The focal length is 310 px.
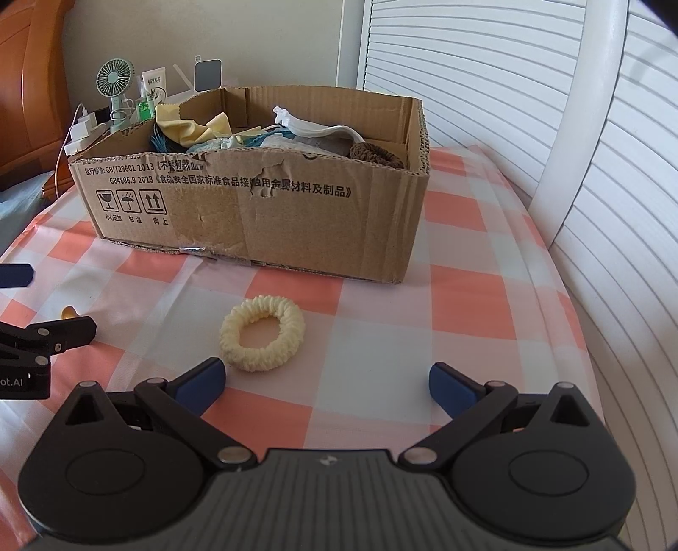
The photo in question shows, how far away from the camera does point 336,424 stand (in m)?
0.135

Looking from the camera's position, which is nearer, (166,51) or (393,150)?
(393,150)

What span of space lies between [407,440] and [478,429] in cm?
7.4

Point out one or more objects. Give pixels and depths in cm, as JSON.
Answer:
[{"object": "brown scrunchie", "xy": [377, 155], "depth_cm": 23.3}, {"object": "cream scrunchie", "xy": [263, 333], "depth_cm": 16.9}, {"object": "open cardboard box", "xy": [254, 212], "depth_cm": 17.1}]

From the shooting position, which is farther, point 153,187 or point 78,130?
point 78,130

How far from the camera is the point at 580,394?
6.8 centimetres

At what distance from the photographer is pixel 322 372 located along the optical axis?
0.154 meters

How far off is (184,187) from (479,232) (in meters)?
0.226

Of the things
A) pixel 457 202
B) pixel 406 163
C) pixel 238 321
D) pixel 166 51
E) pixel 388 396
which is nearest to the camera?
pixel 388 396

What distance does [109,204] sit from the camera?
18.7cm

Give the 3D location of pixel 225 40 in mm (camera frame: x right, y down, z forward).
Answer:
(-294, -716, 659)

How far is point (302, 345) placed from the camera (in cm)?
16.5

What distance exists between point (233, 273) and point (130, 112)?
0.751 metres

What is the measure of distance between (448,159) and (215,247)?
0.293 meters

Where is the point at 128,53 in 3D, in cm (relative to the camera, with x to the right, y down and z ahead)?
(-58.2, -69.1, 58.2)

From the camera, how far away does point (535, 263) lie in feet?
0.721

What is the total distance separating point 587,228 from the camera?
226 millimetres

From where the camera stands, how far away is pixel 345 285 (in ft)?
0.643
